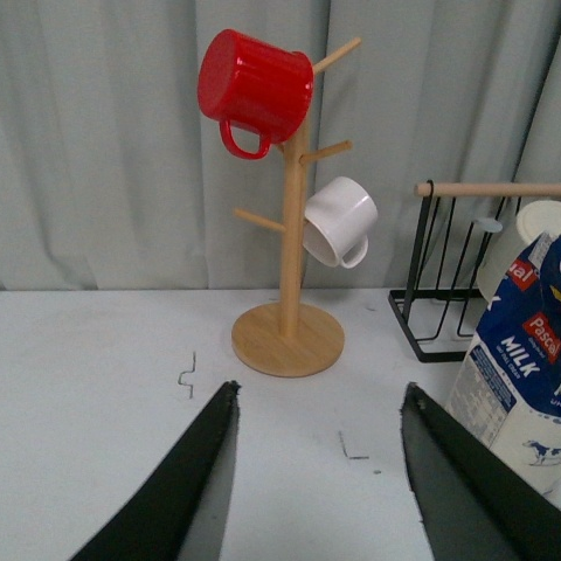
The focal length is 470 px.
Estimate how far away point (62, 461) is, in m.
0.384
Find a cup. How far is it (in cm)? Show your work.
Pixel: (340, 213)
Opposite edges: (325, 265), (351, 179)
Size in pixels = sqrt((351 - 325)^2 + (265 - 179)^2) = 90 px
Actual size ≈ 9.2 cm
Depth = focal length * actual size / size in pixels = 470 * 9.2 / 90 = 48.0 cm
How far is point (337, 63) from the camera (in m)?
0.436
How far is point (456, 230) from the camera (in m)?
0.552
